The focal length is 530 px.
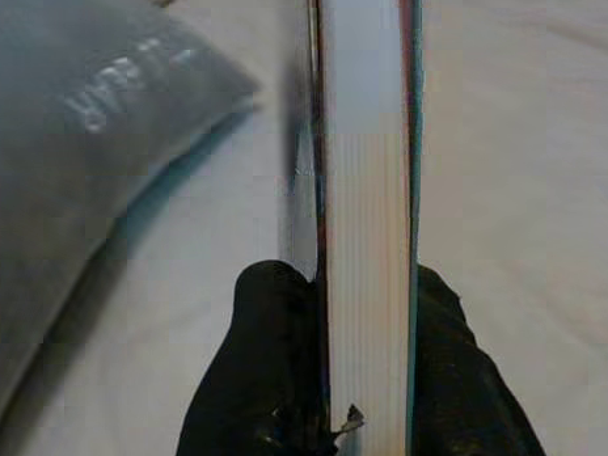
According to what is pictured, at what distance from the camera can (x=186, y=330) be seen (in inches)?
11.85

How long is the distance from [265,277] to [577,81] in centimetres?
50.3

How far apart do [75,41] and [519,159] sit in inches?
12.81

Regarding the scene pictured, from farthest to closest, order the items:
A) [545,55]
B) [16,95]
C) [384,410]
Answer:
[545,55] > [16,95] > [384,410]

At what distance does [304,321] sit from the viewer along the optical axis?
74 millimetres

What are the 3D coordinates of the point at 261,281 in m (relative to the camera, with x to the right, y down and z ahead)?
(-0.007, 0.008, 0.083)

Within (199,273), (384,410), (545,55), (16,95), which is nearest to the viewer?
(384,410)

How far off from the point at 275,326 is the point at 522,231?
313 millimetres

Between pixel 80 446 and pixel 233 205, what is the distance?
189mm

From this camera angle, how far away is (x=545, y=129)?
0.437 meters

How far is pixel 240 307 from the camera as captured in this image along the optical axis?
0.080 meters

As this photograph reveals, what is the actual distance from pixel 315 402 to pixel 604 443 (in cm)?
23.5

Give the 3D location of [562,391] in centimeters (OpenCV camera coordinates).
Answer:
(12.7, 8.0, 26.1)

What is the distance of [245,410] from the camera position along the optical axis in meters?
0.060

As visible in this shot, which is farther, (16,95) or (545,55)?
(545,55)

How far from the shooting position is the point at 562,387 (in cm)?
26.3

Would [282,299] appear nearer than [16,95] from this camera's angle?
Yes

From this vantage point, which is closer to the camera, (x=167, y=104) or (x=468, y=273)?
(x=468, y=273)

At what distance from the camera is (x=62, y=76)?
312 mm

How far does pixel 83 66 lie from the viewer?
0.330 meters

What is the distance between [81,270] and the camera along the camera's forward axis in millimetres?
326

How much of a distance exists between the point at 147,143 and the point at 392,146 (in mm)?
333

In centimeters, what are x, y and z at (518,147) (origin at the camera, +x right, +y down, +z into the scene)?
(16.8, -6.3, 42.1)
